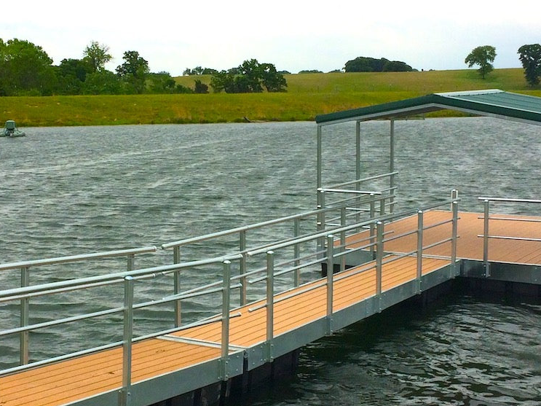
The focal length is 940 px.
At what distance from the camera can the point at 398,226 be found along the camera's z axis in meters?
19.4

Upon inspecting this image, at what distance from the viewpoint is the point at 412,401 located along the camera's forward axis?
11.9m

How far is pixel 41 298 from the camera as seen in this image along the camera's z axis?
17668 millimetres

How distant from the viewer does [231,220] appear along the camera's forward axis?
28.6 meters

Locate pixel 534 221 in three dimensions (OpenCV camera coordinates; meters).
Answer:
(5.59, 0.40, 20.19)

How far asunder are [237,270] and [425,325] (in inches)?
203

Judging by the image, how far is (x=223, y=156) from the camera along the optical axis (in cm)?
5471

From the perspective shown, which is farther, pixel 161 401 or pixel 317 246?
pixel 317 246

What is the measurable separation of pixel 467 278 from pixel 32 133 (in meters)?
64.4

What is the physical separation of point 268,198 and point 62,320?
26.7m

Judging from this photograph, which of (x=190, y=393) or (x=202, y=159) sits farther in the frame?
(x=202, y=159)

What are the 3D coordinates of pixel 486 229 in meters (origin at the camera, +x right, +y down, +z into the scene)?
(3.70, 0.46, 16.24)

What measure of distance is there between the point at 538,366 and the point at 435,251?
4147mm

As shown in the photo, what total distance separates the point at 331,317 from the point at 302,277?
699 centimetres

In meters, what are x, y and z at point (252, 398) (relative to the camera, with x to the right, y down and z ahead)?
(-0.23, 2.41, 11.57)

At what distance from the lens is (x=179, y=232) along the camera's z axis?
25981 millimetres

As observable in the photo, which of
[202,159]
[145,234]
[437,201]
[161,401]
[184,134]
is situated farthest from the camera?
[184,134]

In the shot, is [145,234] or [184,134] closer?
[145,234]

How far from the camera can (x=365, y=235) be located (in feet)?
61.0

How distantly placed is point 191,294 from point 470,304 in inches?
303

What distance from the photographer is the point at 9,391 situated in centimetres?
914

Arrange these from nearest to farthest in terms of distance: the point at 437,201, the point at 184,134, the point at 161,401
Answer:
the point at 161,401, the point at 437,201, the point at 184,134

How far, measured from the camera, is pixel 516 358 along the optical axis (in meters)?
13.9
